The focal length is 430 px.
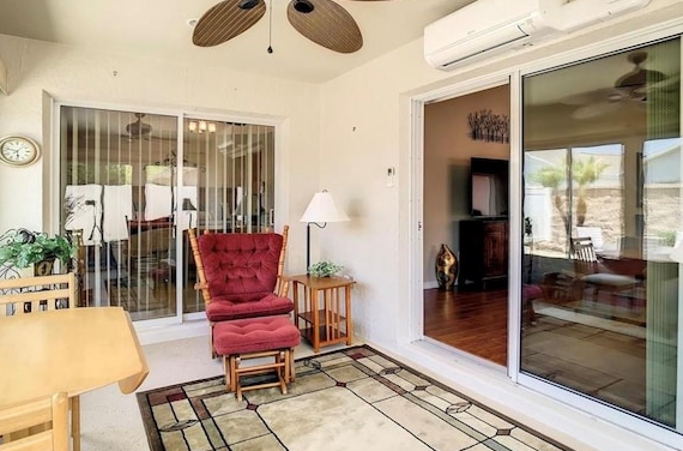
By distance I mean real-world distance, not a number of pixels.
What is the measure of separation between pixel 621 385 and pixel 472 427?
2.84 ft

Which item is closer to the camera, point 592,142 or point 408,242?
point 592,142

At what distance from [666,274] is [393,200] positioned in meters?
2.04

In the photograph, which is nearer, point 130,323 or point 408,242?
point 130,323

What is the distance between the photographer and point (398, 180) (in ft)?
12.1

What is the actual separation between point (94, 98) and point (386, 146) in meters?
2.61

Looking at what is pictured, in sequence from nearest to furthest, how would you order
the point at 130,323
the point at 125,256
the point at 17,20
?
the point at 130,323, the point at 17,20, the point at 125,256

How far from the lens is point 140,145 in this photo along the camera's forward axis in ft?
13.5

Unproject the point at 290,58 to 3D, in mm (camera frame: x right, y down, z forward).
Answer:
(-461, -1520, 3865)

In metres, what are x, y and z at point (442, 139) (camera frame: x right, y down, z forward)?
(1.45, -1.22, 6.05)

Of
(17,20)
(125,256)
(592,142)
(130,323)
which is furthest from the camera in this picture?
(125,256)

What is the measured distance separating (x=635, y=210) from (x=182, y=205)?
3734 mm

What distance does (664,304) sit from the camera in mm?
2164

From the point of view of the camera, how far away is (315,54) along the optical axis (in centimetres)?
376

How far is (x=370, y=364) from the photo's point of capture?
11.3 feet

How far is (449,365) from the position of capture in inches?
126

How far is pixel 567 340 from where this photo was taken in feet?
8.77

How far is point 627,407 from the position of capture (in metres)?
2.34

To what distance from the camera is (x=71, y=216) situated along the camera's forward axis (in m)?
3.88

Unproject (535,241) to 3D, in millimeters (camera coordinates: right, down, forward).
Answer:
(1285, 106, 2812)

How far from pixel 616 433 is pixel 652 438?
0.54 ft

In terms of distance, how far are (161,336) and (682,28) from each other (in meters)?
4.41

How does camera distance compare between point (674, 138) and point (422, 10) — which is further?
point (422, 10)
